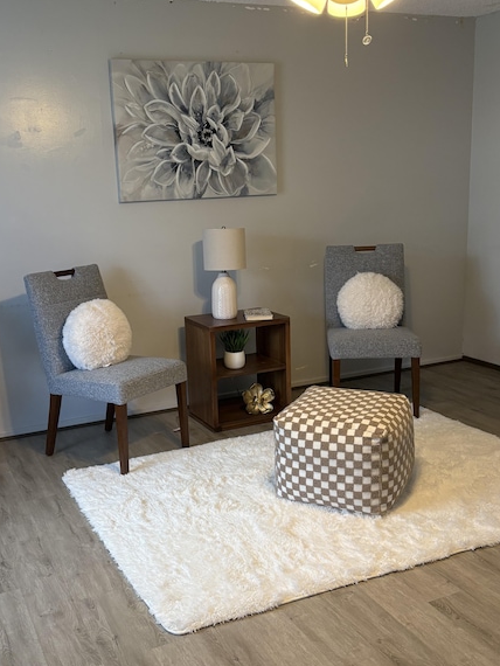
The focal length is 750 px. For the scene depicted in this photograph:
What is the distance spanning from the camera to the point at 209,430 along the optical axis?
4.22 metres

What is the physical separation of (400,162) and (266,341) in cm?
161

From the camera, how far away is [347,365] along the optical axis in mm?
5066

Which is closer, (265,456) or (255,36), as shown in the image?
(265,456)

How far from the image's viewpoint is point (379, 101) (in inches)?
193

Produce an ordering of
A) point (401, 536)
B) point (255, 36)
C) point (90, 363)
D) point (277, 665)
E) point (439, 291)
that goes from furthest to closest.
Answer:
point (439, 291) → point (255, 36) → point (90, 363) → point (401, 536) → point (277, 665)

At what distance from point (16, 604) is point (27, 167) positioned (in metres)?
2.33

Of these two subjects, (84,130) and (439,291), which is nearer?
(84,130)

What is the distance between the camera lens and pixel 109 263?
14.0ft

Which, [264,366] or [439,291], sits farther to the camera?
[439,291]

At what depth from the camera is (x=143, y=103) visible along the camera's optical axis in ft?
13.7

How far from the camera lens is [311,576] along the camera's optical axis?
2.64m

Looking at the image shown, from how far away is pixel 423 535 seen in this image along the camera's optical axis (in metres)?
2.89

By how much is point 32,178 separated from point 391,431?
2.34 m

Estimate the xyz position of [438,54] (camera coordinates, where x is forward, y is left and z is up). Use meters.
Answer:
(5.05, -1.27, 1.88)

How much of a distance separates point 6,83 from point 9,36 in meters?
0.24

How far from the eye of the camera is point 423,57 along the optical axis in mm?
4999

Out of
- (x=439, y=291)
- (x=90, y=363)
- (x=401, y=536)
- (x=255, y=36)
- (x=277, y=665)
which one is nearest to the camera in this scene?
(x=277, y=665)

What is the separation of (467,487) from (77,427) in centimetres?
222

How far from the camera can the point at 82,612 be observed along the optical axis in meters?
2.50

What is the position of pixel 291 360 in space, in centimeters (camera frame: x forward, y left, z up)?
(471, -26, -17)

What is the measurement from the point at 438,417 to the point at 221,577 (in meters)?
2.04

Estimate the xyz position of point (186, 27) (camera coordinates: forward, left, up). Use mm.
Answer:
(4240, 363, 1741)
